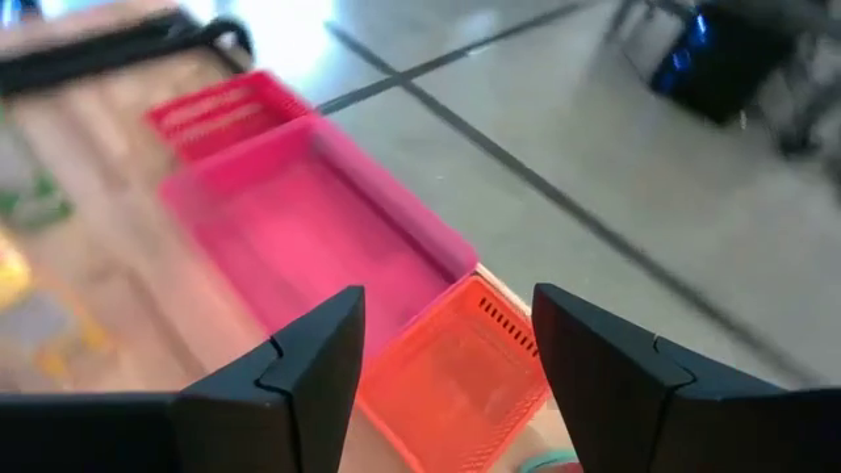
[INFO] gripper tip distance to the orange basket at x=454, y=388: 29.6 cm
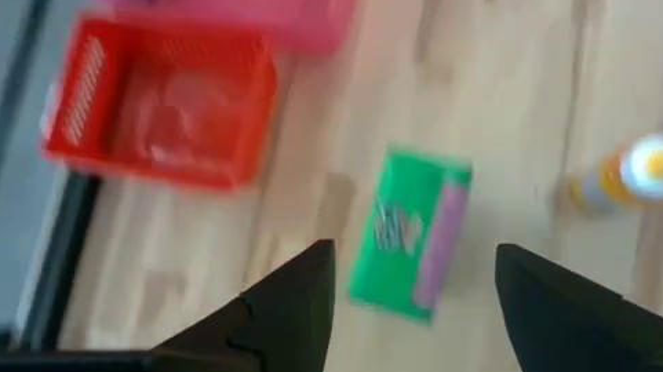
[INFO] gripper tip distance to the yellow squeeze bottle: 16.0 cm
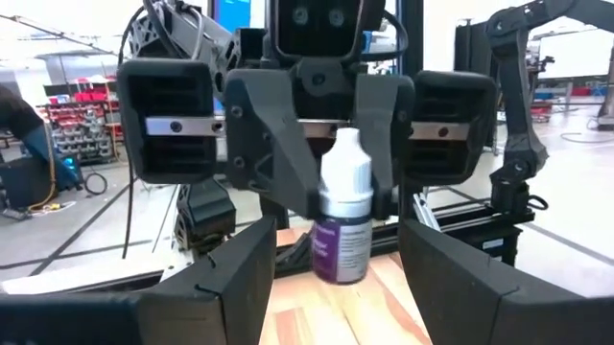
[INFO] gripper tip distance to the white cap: 2.5 cm
